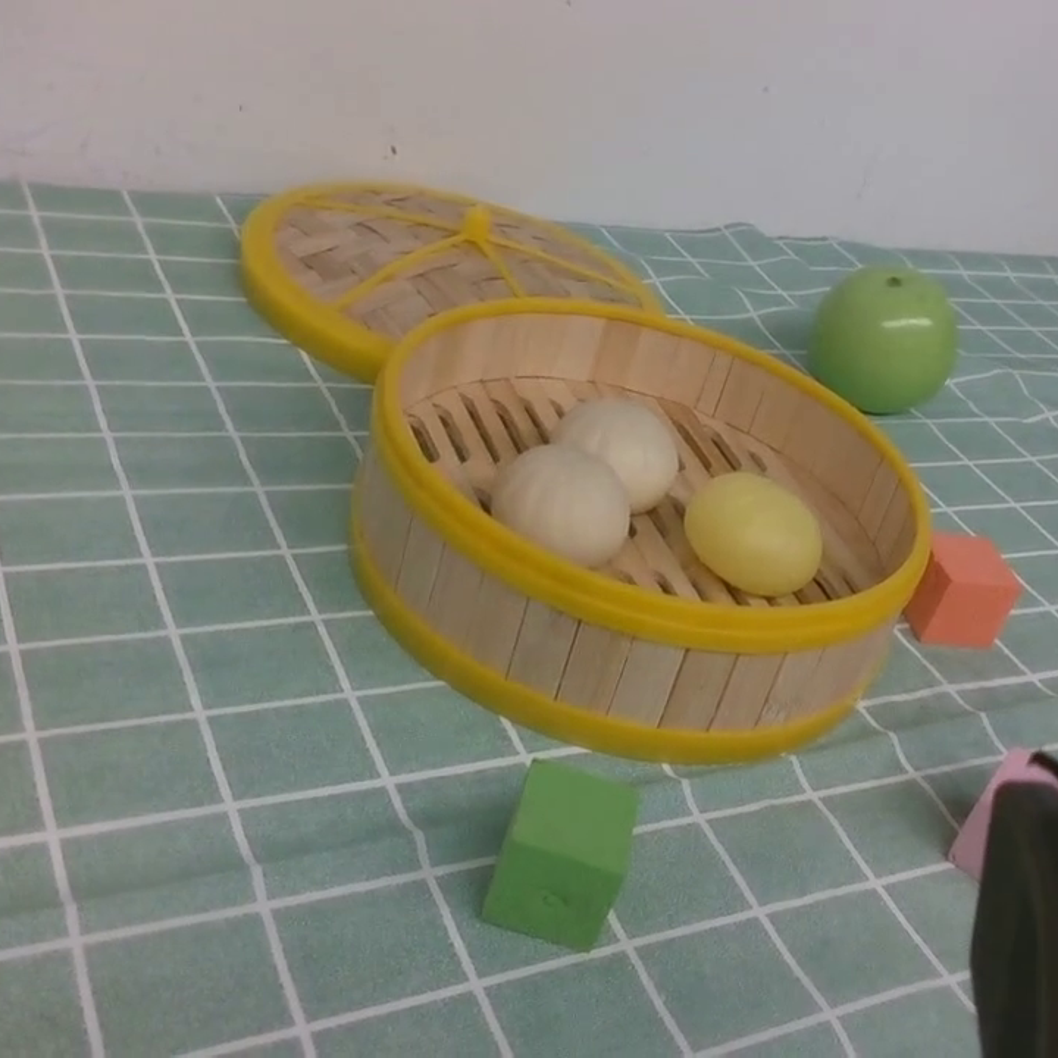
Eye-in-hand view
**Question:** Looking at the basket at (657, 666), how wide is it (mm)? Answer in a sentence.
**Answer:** To fit around the basket at (657, 666), the fingers should spread 195 mm.

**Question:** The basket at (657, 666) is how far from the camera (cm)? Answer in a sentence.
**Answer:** From where the picture was taken, the basket at (657, 666) is about 43.0 cm away.

